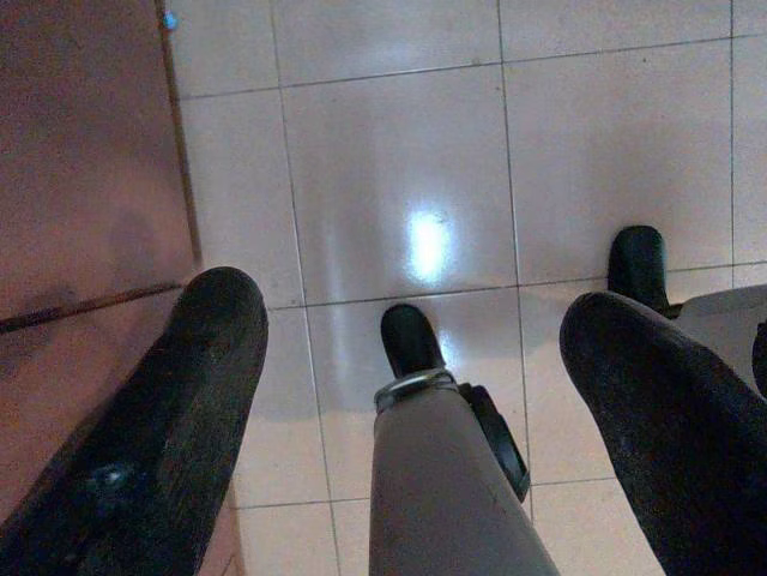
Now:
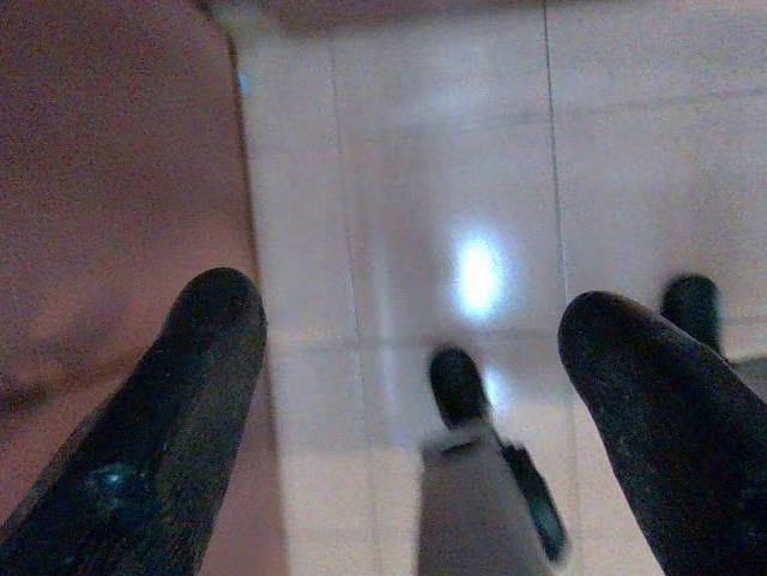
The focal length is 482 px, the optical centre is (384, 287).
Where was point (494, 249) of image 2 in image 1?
[443, 203]
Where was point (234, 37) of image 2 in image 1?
out of view
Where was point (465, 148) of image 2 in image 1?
[413, 96]
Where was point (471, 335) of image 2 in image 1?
[423, 292]
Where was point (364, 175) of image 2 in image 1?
[307, 125]
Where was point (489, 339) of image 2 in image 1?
[442, 295]
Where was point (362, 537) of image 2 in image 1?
[316, 502]
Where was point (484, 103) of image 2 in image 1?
[432, 48]
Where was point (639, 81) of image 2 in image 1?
[587, 27]
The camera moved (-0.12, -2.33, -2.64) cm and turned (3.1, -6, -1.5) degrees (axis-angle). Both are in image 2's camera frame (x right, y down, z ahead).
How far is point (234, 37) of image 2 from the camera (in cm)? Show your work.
Match in image 1: out of view, so can't triangulate
Depth by eye ≈ 63.6 cm
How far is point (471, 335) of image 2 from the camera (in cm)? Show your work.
Match in image 1: (423, 292)
Lens distortion: small
With the camera's turn undone = (423, 292) rotated by (-3.1, 6, 1.5) degrees = (474, 320)
Parallax in y = 320 − 335 = -15 px
Pixels from centre = 320 − 287 = 33 px
Depth = (focal length × move down − pixels from centre × move ahead) ÷ parallax = (482 × (-2.33) − 33 × (-2.64)) ÷ (-15) = (-1123.06 − (-87.12)) ÷ (-15) = -1035.94 ÷ (-15) = 69.1 cm
